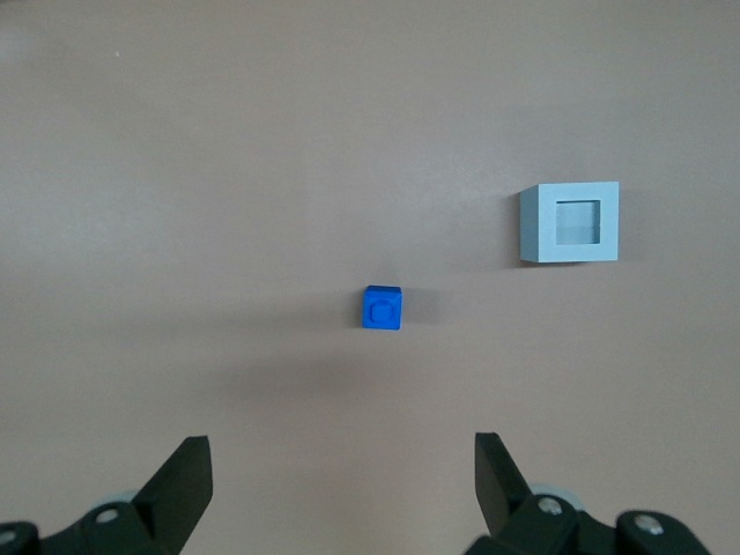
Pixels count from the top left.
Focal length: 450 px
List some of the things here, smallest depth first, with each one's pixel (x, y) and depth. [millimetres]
- light blue box: [570, 222], 520 mm
- blue cube: [382, 304], 527 mm

